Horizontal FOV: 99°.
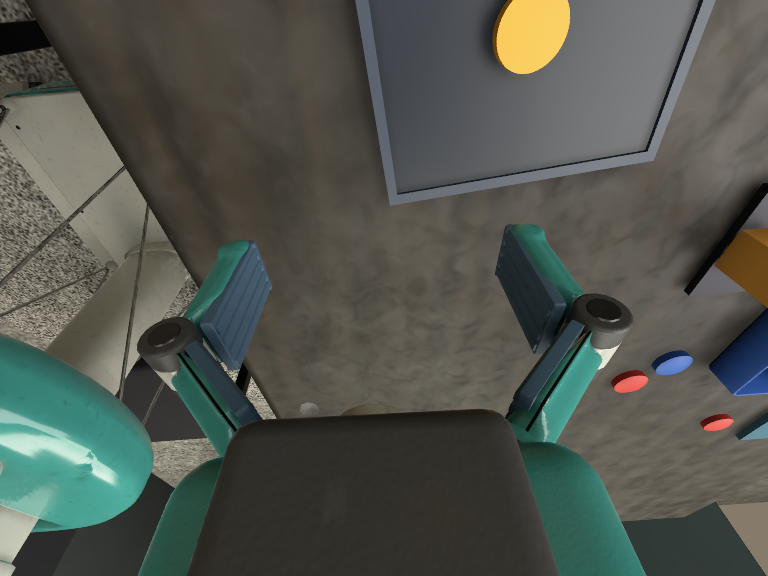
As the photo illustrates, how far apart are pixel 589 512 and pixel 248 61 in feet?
0.851

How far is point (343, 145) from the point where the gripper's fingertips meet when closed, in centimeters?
14.1

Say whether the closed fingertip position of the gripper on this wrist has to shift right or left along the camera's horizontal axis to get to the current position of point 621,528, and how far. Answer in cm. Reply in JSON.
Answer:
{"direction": "right", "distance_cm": 3.5}

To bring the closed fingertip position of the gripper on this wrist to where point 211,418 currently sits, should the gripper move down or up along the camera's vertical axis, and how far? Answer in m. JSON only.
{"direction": "down", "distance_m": 0.045}

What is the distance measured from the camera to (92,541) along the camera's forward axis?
2038 millimetres

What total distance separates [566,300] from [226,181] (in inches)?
9.86

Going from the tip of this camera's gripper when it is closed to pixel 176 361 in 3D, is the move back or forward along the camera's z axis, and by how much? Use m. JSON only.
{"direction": "back", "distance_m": 0.045}

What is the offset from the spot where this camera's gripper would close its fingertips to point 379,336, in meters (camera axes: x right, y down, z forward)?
(-0.004, 0.070, 0.251)

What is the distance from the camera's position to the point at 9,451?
13.86 inches

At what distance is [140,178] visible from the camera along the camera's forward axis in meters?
0.251

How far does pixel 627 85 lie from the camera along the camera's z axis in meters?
0.215

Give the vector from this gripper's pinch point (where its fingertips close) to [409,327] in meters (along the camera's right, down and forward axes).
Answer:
(0.031, 0.059, 0.243)

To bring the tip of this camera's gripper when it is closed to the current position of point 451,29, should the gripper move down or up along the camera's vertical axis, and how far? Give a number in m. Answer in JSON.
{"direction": "up", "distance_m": 0.137}

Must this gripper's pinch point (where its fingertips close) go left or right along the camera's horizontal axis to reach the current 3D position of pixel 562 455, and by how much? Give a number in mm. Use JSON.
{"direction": "right", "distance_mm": 30}

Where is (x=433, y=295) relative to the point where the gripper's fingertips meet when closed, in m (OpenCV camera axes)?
(0.053, 0.021, 0.210)

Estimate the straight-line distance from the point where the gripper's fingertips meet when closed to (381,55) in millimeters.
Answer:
142

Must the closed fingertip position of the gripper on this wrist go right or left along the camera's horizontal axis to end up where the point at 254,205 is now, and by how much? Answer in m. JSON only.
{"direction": "left", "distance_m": 0.104}

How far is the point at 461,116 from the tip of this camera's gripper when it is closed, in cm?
14.6

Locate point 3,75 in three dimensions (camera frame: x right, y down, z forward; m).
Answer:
(-0.962, -0.537, 0.833)

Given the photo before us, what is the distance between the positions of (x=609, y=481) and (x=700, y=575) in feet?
4.745
